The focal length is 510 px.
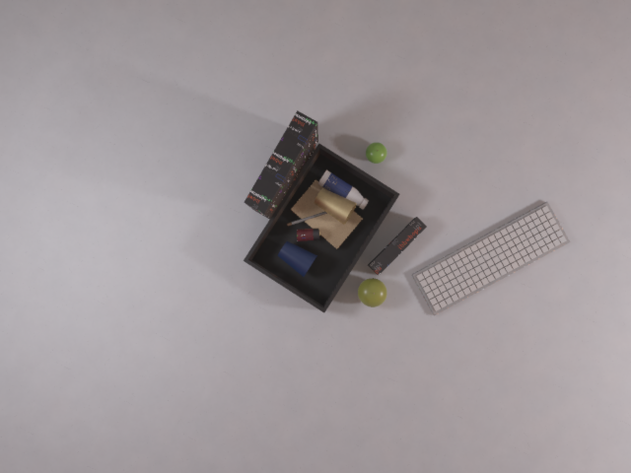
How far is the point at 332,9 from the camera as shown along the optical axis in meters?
1.492

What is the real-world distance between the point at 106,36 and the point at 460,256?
1200 mm

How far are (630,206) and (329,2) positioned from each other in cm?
103.7

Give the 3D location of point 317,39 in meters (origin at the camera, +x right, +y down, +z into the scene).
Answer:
(0.007, -0.570, 1.487)

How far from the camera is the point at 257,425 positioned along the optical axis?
1.431m

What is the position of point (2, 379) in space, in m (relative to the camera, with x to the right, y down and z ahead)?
(-0.883, 0.405, 1.448)

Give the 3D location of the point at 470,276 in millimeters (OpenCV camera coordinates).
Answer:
(433, 111, 1431)

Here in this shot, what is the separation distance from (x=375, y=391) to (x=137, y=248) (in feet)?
2.569

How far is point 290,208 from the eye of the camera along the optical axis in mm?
1459

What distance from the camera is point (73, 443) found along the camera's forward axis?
1.436 metres

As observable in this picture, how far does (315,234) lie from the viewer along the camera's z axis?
1.395 meters

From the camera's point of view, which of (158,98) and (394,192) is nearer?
(394,192)

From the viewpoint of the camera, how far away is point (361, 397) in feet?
4.696

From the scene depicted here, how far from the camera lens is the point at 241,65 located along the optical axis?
4.878ft

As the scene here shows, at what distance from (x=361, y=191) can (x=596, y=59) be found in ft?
2.549

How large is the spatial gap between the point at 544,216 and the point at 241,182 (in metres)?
0.860

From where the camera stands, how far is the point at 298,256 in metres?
1.387

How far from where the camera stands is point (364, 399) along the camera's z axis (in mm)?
1431

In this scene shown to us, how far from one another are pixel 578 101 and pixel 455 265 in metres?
0.591
